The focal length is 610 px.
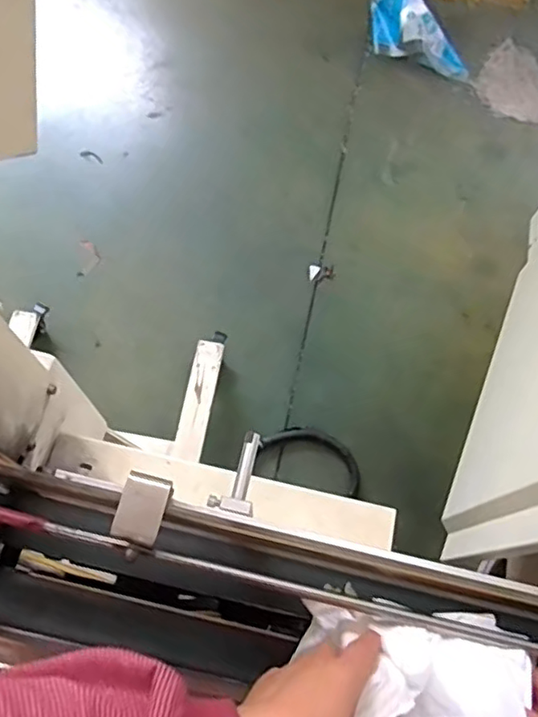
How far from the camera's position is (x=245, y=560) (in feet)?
1.67

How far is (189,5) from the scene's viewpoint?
1591 millimetres

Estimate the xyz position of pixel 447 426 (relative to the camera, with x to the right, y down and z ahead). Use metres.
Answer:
(0.340, 0.129, 1.159)

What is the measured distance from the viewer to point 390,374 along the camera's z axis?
1.27 metres

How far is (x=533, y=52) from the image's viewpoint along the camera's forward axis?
1.55 m

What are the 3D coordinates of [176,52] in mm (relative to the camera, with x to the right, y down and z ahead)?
(-237, -779, 1555)

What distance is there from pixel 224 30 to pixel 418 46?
49.2 cm

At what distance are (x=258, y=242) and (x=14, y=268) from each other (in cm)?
63.1

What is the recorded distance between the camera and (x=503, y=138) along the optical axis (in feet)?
4.81

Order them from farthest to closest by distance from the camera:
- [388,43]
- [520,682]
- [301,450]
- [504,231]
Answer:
[388,43], [504,231], [301,450], [520,682]

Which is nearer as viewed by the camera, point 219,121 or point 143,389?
point 143,389

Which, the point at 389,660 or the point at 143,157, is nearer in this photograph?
the point at 389,660

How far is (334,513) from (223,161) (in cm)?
104.0

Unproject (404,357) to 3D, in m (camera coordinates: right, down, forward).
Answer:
(0.284, -0.003, 1.280)

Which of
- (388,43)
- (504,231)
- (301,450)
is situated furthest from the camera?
(388,43)

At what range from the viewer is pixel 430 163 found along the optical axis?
1461mm

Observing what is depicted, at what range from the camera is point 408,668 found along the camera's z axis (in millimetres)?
393

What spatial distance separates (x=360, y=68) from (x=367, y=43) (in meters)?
0.08

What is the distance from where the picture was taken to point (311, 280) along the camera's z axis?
135.7cm

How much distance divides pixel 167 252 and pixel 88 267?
18.6cm

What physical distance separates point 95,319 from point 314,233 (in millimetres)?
522

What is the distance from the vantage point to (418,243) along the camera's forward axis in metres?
1.40
